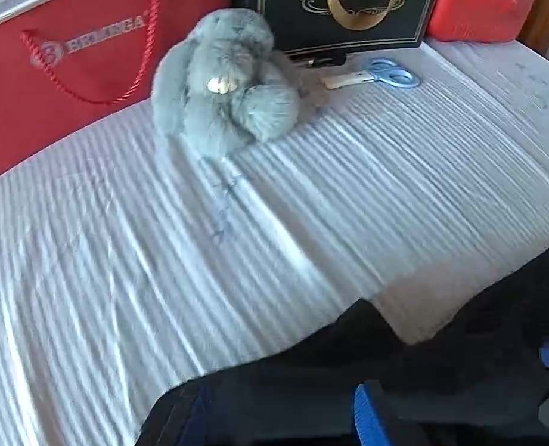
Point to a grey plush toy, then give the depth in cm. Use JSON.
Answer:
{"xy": [230, 86], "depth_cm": 28.1}

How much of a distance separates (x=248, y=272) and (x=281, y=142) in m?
0.130

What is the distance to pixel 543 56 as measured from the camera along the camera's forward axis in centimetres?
100.6

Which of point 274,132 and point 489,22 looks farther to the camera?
point 489,22

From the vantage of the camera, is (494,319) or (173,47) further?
(173,47)

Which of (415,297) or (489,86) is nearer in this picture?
(415,297)

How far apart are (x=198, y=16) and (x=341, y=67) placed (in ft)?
0.591

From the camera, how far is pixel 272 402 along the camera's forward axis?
0.156 m

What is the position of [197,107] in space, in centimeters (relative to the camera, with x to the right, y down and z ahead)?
(-6.1, -9.5, 28.3)

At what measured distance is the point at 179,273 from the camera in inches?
9.29

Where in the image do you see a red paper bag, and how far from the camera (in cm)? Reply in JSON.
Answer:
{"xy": [75, 69], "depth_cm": 27.0}

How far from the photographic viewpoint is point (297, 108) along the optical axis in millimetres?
301

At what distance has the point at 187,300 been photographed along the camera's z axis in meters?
0.225

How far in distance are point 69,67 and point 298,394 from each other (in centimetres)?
30.8

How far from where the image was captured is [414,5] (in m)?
0.411

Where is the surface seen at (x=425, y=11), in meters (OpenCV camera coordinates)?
(0.204, -0.310, 0.427)

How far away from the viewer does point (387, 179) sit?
30.0cm

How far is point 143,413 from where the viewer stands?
0.592 ft

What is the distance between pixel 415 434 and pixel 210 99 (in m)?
0.270

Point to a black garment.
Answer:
(433,368)
